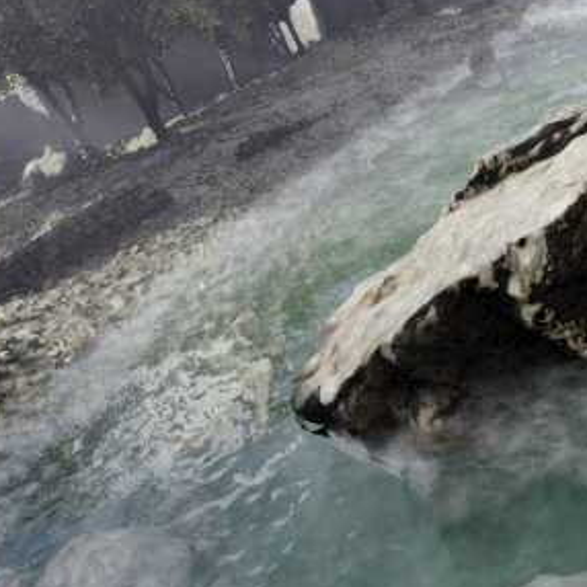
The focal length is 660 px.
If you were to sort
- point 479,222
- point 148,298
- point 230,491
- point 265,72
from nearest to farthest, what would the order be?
point 479,222
point 230,491
point 148,298
point 265,72

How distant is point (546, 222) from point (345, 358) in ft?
5.09

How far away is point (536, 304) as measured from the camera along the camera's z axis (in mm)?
3503

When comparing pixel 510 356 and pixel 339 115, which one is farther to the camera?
pixel 339 115

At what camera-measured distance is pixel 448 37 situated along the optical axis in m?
19.3

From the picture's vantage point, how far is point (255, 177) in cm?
1223

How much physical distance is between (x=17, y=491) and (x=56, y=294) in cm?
393

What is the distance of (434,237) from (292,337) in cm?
307

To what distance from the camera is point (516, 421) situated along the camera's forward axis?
12.8ft

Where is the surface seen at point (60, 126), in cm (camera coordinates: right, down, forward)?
(-1033, -753, 2990)

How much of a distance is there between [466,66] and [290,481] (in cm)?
1305

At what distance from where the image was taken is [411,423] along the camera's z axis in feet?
12.6

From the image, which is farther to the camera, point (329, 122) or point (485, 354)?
point (329, 122)

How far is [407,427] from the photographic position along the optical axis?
12.7ft

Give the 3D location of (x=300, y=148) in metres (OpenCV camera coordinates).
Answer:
(0.18, -2.92, 13.12)

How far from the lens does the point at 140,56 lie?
55.6 ft

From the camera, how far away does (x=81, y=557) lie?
4.65m

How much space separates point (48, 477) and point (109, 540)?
2.21m

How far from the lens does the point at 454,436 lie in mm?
3825

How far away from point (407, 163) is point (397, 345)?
794 cm

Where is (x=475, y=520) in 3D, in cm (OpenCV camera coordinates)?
(117, 145, 419)

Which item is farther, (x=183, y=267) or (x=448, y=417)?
(x=183, y=267)

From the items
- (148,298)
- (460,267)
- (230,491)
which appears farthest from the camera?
(148,298)
